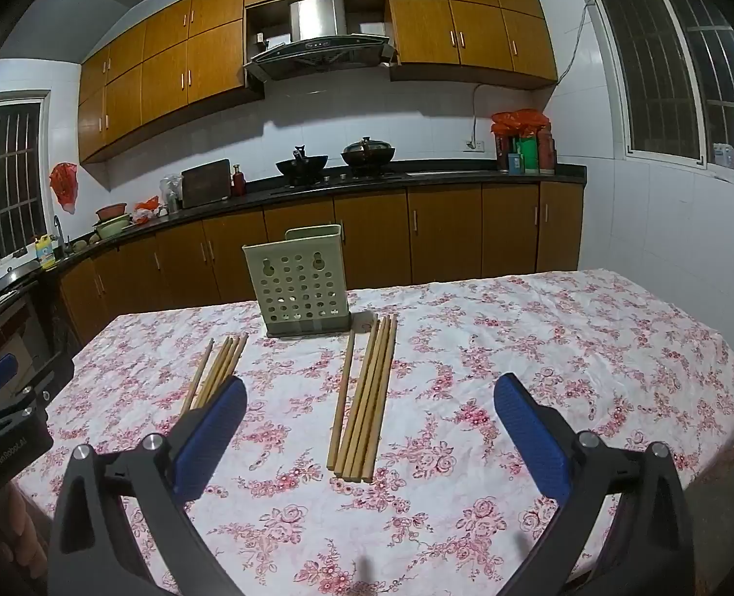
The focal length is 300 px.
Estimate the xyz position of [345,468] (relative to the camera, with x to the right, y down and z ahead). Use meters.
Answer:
(-0.019, 0.143, 0.222)

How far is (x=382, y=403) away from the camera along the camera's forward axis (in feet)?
0.952

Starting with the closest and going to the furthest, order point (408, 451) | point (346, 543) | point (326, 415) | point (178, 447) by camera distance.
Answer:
point (178, 447) < point (346, 543) < point (408, 451) < point (326, 415)

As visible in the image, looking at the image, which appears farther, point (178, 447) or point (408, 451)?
point (408, 451)

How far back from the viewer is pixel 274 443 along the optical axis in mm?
252

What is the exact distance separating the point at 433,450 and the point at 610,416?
0.636 ft

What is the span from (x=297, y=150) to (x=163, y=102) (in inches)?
42.81

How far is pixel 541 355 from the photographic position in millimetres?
323

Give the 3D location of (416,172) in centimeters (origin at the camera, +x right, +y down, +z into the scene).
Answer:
(34.4, -87.1, 193.2)

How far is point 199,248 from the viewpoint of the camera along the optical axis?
153.2 centimetres

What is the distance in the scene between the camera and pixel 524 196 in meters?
1.471

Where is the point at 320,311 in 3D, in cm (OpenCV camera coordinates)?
(-6.6, 1.9, 42.5)

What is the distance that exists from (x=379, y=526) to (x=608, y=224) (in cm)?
187.1

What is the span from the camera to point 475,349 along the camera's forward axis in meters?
0.360

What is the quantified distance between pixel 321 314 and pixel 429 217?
1.251m

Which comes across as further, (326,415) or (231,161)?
(231,161)

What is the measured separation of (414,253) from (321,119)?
1.152 meters

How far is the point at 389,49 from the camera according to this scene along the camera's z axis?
4.372 feet

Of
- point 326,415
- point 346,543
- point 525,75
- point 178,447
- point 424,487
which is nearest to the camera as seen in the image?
point 178,447

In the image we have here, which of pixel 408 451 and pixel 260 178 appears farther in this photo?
pixel 260 178

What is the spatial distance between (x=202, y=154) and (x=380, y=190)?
144.0 centimetres

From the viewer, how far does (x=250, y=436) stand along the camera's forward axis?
0.260 m

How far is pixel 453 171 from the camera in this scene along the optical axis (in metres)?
1.927
